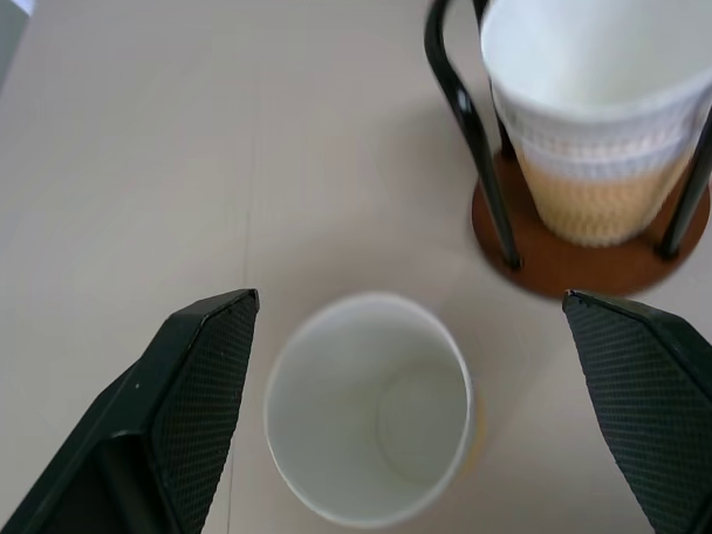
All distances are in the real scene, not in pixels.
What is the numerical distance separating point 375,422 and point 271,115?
0.757 feet

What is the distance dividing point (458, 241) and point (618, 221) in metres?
0.080

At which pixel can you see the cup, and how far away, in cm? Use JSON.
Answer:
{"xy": [368, 409], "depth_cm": 21.8}

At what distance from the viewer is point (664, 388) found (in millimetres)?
69

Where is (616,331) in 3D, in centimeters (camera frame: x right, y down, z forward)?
(4.7, 1.2, 8.2)

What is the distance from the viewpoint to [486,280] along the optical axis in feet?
0.769

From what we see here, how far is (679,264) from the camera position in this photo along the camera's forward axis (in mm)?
199

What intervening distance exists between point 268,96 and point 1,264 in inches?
11.78

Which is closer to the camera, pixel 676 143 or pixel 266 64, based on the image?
pixel 676 143

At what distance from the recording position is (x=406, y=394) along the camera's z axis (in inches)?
8.84

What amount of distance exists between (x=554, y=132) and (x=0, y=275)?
1.552 feet

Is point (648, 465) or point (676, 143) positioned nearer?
point (648, 465)

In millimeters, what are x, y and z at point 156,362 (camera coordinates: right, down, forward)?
(-29, 14, 66)

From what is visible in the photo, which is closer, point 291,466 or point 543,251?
point 291,466

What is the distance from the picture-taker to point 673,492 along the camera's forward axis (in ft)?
0.219

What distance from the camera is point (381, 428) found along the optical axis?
0.733ft

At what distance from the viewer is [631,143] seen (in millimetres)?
140

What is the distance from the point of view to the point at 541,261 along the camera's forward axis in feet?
0.725
